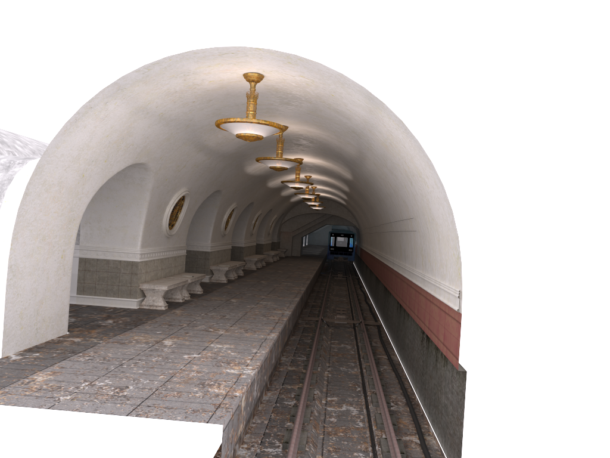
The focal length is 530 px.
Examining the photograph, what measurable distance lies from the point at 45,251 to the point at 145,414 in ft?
11.6

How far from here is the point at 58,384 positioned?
18.7 feet

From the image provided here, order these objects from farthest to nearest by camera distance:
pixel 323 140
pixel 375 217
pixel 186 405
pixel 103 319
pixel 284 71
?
pixel 375 217
pixel 323 140
pixel 103 319
pixel 284 71
pixel 186 405

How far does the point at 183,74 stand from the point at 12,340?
13.6ft

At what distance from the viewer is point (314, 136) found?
38.9ft

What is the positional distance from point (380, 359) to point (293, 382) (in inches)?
117

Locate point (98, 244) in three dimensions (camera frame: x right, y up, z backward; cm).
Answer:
(-430, -33, -1100)

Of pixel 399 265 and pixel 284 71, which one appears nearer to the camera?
pixel 284 71

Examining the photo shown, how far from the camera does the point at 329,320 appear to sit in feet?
54.4

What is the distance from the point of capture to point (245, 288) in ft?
51.8

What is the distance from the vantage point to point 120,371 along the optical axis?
632 cm

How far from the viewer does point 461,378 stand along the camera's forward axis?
21.1ft

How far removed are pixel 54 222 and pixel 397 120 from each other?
4.95m

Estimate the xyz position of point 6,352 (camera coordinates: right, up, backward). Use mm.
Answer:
(-3778, -1556, -6682)

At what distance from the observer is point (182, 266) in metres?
14.0

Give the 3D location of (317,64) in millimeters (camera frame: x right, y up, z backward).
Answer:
(156, 2007, -6438)

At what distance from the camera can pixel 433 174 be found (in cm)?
648

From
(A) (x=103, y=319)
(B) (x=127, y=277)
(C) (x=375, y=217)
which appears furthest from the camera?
(C) (x=375, y=217)

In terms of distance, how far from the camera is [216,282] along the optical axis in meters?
16.9

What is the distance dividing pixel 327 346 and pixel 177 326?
18.0 feet

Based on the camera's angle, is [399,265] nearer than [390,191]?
No

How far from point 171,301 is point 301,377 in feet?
12.8
